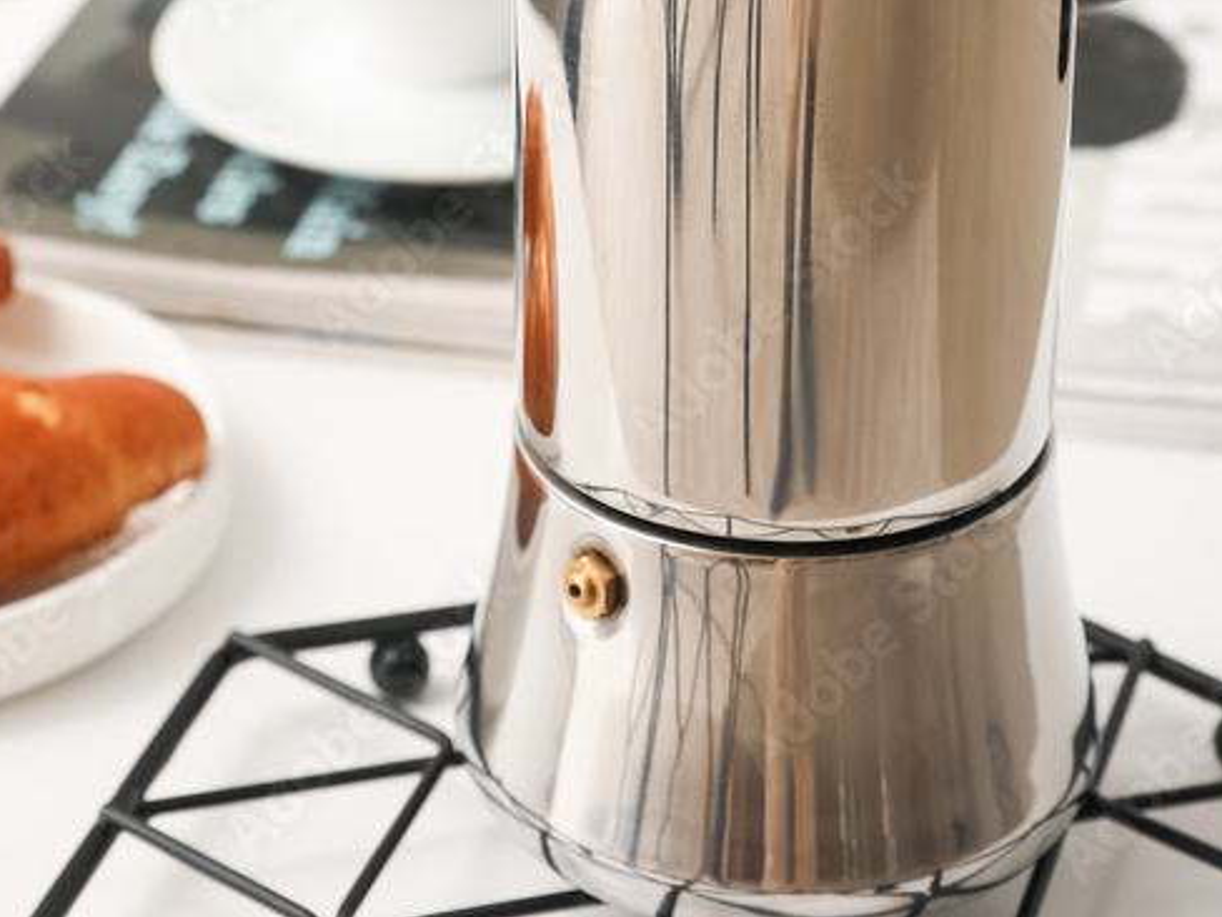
- nearer to lens (the white saucer @ 319,88 / pixel 732,106): pixel 732,106
- pixel 667,767 depth (millimeters): 651
- camera-to-magazine @ 199,186 distance (millimeters): 875
- distance the magazine @ 199,186 to the white saucer @ 319,88 (millimeters): 37
- depth reading for pixel 967,404 (millimeters): 646
- distance from pixel 667,767 to pixel 677,439 (millimeters): 56
- est. distance pixel 732,106 to pixel 967,404 (millimeters): 67
- pixel 677,439 camera depth (millimeters): 642
